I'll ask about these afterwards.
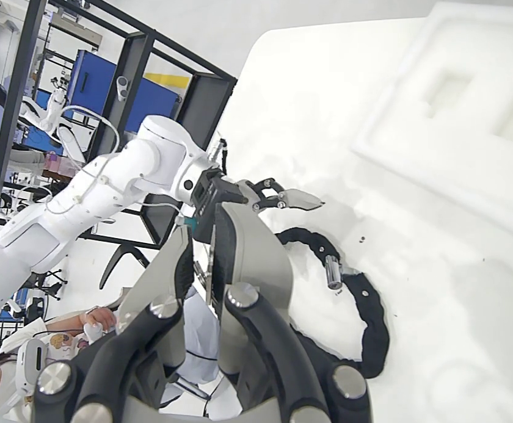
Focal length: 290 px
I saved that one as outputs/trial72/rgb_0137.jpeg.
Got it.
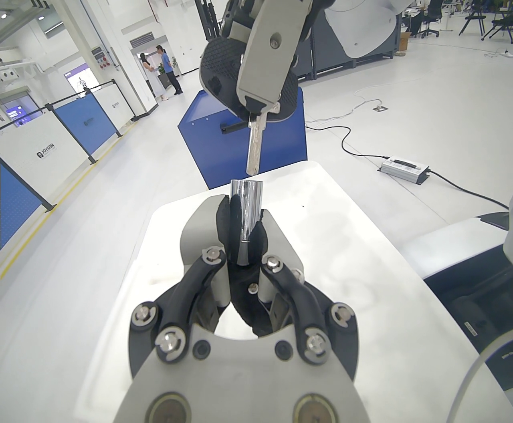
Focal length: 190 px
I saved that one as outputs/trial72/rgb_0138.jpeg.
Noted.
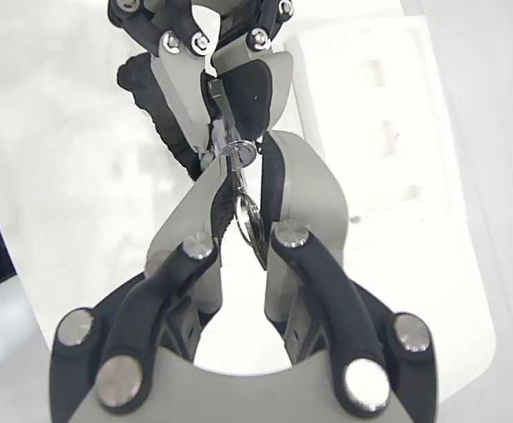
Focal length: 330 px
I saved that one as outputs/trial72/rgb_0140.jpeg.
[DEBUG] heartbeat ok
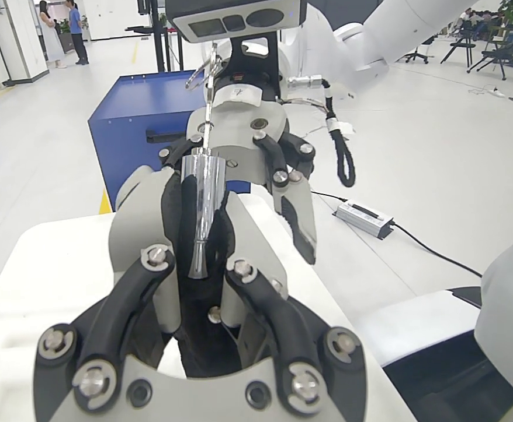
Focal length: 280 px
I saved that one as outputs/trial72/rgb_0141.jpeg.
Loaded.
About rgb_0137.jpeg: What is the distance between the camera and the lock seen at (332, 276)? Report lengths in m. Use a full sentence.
The lock seen at (332, 276) is at a depth of 0.401 metres.
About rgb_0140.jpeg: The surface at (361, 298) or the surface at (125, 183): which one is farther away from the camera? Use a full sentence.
Out of the surface at (361, 298) and the surface at (125, 183), the one further from the camera is the surface at (125, 183).
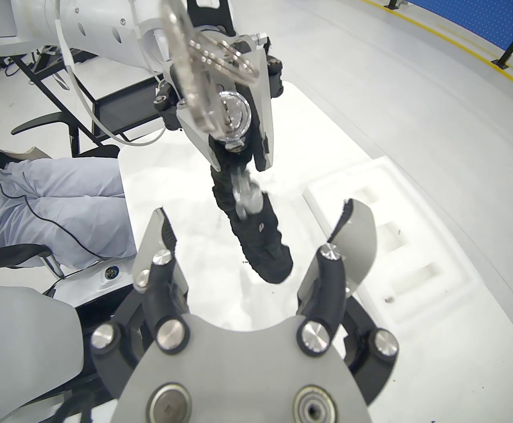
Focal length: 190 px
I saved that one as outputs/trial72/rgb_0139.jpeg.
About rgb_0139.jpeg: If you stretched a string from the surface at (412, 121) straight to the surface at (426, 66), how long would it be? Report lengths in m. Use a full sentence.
The 3D distance between the surface at (412, 121) and the surface at (426, 66) comes to 0.824 metres.
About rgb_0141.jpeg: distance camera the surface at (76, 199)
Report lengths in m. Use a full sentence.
Relative to the camera, the surface at (76, 199) sits at a depth of 1.721 metres.
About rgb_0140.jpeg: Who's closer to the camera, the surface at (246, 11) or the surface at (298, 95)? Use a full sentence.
The surface at (246, 11) and the surface at (298, 95) differ in depth, and the closer of them is the surface at (246, 11).
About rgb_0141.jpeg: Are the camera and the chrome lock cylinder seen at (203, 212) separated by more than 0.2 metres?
No
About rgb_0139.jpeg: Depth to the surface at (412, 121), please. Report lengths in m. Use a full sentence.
The estimated depth of the surface at (412, 121) from the camera is 1.288 metres.
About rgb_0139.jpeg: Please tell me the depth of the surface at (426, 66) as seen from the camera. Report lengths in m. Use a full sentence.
The surface at (426, 66) has a depth from the camera of 1.559 metres.
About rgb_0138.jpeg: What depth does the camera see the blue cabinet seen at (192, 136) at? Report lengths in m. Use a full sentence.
Relative to the camera, the blue cabinet seen at (192, 136) sits at a depth of 0.644 metres.
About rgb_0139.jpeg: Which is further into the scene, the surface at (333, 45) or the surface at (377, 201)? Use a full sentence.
Of the surface at (333, 45) and the surface at (377, 201), the camera is farther from the surface at (333, 45).
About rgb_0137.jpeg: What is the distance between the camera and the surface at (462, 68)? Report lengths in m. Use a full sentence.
The surface at (462, 68) lies at roughly 0.354 metres from the camera.
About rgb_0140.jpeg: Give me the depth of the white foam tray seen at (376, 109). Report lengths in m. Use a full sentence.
As far as I can tell, the white foam tray seen at (376, 109) is 0.432 metres from the camera.
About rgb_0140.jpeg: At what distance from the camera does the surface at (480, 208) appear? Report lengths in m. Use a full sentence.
The z-distance from the camera to the surface at (480, 208) is 1.314 metres.
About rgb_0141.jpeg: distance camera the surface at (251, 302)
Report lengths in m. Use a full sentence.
The image puts the surface at (251, 302) at a depth of 0.082 metres.
